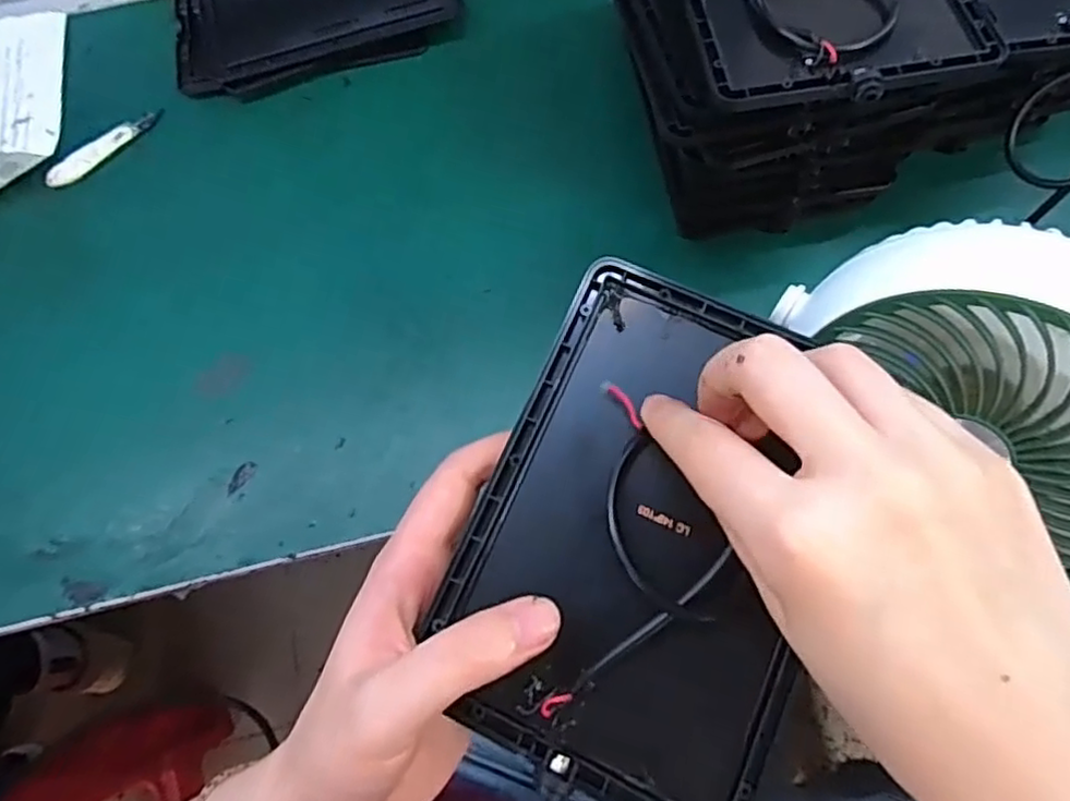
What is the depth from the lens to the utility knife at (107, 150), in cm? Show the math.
Edge pixels: (50, 188), (159, 112)
Real span parallel to the image plane ~ 8.4 cm
Span in pixels = sqrt((159 - 50)**2 + (188 - 112)**2) = 133 px
Focal length ~ 700 px
Depth = focal length * real span / span in pixels = 700 * 8.4 / 133 = 44.2 cm
